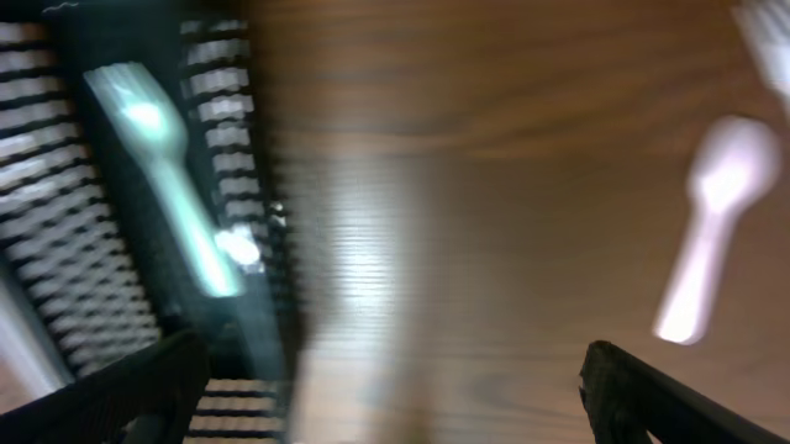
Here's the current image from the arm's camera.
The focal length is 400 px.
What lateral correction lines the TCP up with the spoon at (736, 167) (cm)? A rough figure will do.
About 20 centimeters to the right, I think.

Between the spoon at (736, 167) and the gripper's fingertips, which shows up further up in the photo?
In the photo, the spoon at (736, 167) appears further up.

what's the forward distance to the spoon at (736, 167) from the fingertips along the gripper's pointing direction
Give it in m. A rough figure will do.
Estimated 0.15 meters.

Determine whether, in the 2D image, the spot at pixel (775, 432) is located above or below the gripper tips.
The spot at pixel (775, 432) appears below the gripper tips in the 2D image.

